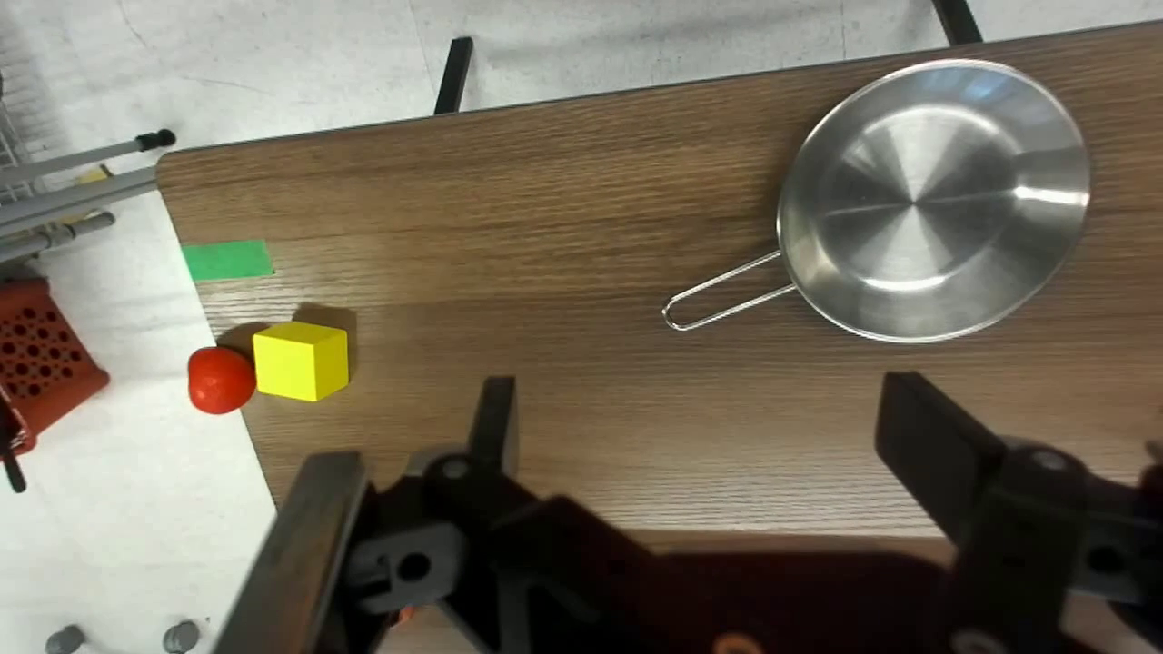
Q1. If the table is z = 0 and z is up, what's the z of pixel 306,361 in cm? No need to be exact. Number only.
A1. 3

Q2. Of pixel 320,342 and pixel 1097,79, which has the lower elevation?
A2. pixel 1097,79

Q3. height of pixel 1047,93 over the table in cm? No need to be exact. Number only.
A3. 2

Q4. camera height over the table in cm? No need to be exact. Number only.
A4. 36

